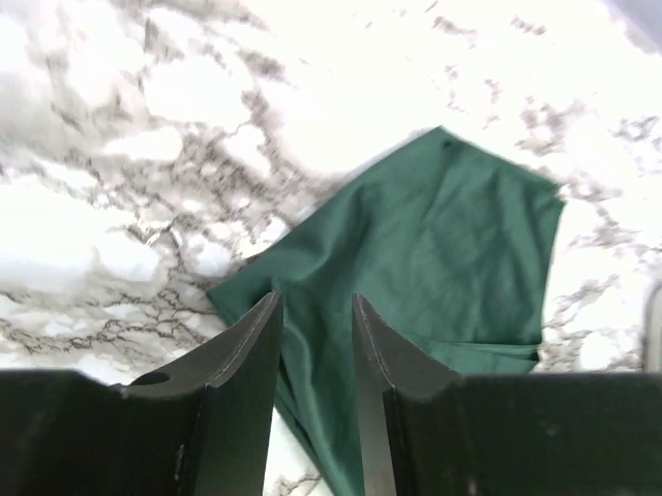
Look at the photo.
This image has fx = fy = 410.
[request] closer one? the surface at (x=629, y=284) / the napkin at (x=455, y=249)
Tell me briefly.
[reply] The closer one is the napkin at (x=455, y=249).
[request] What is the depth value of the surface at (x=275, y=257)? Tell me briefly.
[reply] Close to 9.7 inches.
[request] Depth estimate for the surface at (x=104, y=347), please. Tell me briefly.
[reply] About 8.5 inches from the camera.
